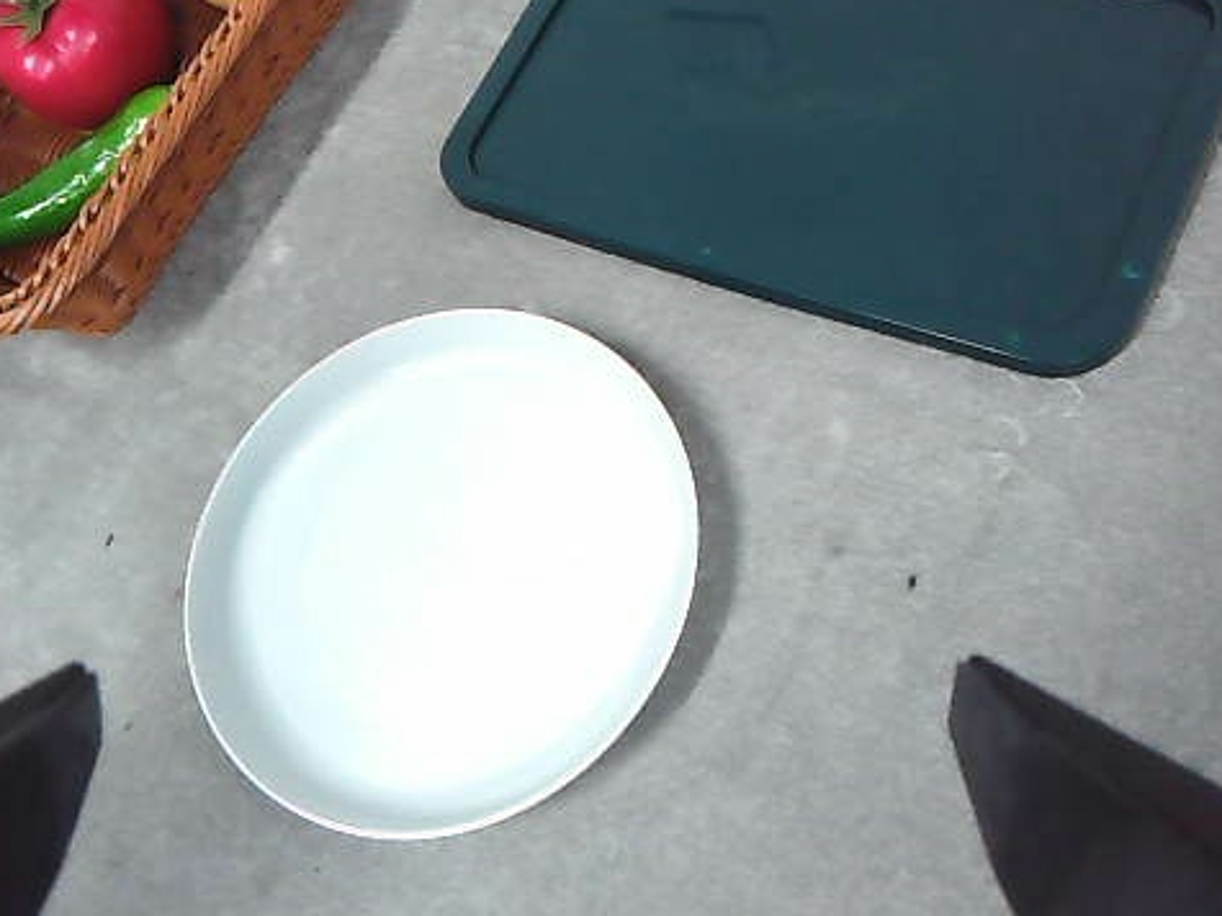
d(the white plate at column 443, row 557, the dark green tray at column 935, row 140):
23.1 cm
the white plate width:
18.7 cm
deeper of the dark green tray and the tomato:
The tomato
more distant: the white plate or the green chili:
The green chili
